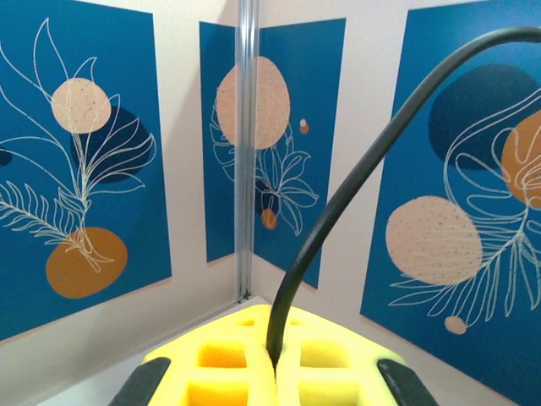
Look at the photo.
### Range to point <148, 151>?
29.0 inches.

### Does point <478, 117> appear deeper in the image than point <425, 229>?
No.

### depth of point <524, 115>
18.3 inches.

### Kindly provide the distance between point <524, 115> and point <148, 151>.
27.0 inches.

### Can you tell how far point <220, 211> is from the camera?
36.4 inches.

